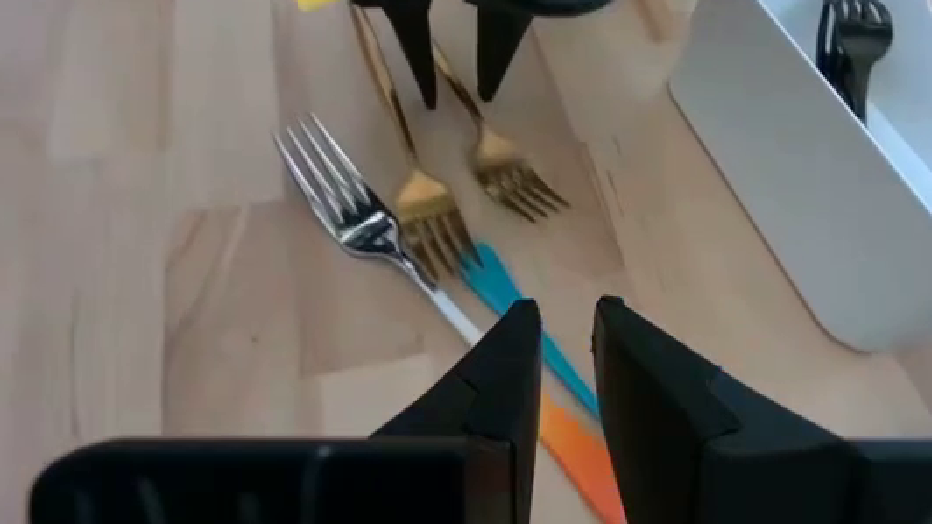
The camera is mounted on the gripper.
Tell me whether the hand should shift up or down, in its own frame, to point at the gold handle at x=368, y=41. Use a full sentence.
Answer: In the gripper's frame, pointing straight at the gold handle at x=368, y=41 requires the gripper to move up.
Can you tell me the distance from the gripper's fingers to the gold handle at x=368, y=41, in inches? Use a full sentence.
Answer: The distance from the fingertips to the gold handle at x=368, y=41 is 9.2 in.
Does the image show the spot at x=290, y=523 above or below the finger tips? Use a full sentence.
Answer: The spot at x=290, y=523 appears below the finger tips in the image.
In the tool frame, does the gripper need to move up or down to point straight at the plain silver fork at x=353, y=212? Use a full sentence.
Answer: In gripper coordinates, the vertical direction toward the plain silver fork at x=353, y=212 is down.
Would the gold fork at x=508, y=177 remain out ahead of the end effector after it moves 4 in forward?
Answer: Yes
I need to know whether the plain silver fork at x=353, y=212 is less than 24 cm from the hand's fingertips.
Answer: Yes
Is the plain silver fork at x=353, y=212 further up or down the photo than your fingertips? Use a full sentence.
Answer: The plain silver fork at x=353, y=212 is further up in the photo.
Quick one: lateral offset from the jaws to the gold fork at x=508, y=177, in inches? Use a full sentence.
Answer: To line the gripper up with the gold fork at x=508, y=177, it needs to move 0.6 in left.
